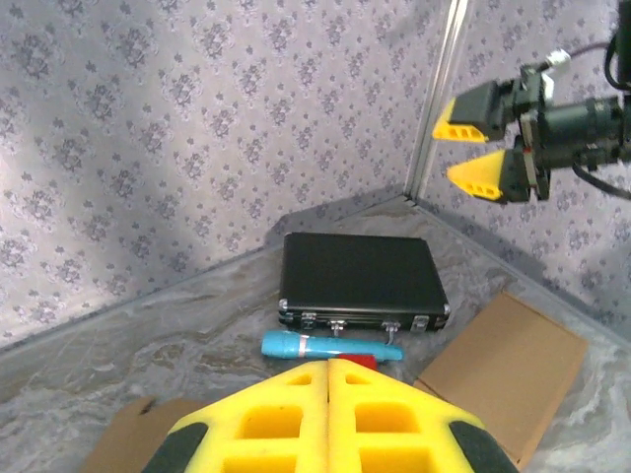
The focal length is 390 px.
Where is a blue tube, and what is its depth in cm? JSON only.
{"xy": [281, 344], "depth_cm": 61.5}
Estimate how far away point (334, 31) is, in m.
0.69
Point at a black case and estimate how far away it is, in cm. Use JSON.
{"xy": [353, 281], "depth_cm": 70.1}
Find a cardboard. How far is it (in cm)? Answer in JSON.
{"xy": [509, 370], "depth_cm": 58.8}
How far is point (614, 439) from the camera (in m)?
0.57
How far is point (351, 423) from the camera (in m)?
0.06
